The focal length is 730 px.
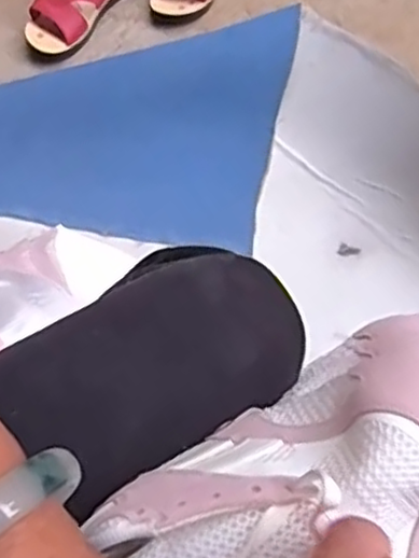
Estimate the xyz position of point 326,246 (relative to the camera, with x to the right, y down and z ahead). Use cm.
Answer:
(13.9, -4.2, 90.0)

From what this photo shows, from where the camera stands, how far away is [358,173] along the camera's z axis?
915 mm

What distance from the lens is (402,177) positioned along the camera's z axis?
2.948 feet

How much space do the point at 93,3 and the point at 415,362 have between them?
803 millimetres

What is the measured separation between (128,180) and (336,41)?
313 mm

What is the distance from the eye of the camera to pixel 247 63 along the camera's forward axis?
929mm

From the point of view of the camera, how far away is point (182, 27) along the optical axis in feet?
3.340

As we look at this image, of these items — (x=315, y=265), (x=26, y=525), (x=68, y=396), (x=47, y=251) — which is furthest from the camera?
(x=315, y=265)

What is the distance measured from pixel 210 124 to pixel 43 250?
1.109ft

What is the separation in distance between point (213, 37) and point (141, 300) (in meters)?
0.628

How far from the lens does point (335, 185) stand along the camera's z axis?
92.2 centimetres

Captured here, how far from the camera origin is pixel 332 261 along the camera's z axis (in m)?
0.891

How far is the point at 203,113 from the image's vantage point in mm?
932

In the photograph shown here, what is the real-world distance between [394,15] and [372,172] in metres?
0.284

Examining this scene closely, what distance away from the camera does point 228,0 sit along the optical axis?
1.032 metres

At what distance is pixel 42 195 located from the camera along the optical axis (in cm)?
90.5

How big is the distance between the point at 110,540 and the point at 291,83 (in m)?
0.724

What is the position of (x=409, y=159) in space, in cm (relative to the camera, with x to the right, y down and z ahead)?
(23.6, -14.4, 89.5)

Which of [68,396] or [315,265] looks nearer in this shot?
[68,396]

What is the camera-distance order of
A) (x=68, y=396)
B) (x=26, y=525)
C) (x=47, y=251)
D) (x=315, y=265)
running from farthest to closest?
1. (x=315, y=265)
2. (x=47, y=251)
3. (x=68, y=396)
4. (x=26, y=525)

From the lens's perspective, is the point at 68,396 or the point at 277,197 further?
the point at 277,197

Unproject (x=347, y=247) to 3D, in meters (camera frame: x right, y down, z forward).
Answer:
(0.162, -0.040, 0.897)
